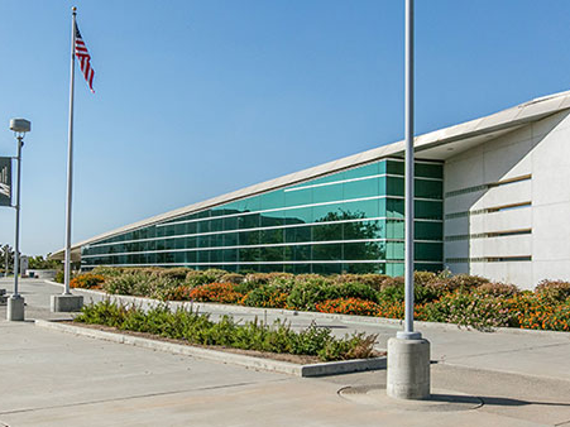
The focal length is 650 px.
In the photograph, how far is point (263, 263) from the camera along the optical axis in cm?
3911

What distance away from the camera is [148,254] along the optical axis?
5398 cm

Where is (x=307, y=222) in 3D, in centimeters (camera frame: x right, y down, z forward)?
(124, 52, 3555)

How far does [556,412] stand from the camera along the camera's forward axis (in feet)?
24.7

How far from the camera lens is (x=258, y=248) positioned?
39672mm

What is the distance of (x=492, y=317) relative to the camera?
16.5 m

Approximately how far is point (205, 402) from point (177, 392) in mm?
801

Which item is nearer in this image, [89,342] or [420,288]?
[89,342]

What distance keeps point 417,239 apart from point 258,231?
427 inches

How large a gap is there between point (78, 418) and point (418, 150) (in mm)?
26567

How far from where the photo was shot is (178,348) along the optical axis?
12409 millimetres

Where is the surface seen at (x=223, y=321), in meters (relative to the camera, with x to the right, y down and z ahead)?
(-1.25, 2.19, 13.19)

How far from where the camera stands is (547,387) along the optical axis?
9.16 meters

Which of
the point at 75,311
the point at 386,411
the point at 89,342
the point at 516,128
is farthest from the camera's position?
the point at 516,128

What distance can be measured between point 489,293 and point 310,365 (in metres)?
10.7

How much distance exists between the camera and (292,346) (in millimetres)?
11437

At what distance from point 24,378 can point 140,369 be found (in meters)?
1.76

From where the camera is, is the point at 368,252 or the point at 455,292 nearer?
the point at 455,292

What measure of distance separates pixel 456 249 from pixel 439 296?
41.4ft

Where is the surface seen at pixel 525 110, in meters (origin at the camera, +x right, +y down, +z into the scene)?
(10.00, -4.29, 27.05)

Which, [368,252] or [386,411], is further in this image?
[368,252]

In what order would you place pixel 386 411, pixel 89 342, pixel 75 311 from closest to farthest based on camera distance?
pixel 386 411 → pixel 89 342 → pixel 75 311

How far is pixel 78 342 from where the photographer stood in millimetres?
14400
